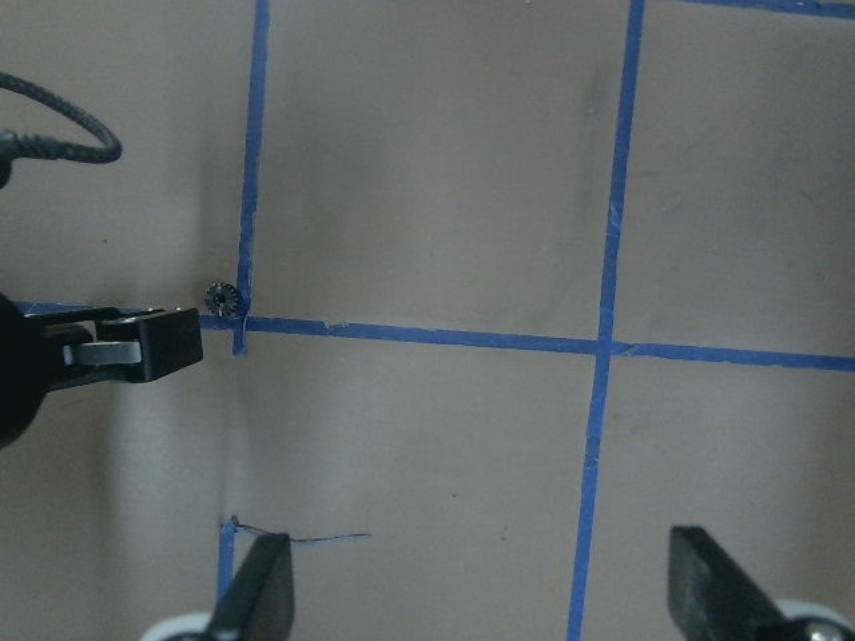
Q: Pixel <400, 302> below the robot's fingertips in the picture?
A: No.
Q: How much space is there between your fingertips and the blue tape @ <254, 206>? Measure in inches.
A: 12.2 in.
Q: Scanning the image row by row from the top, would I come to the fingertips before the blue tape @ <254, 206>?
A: No.
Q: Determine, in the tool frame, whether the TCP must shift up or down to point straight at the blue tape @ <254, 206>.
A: Up.
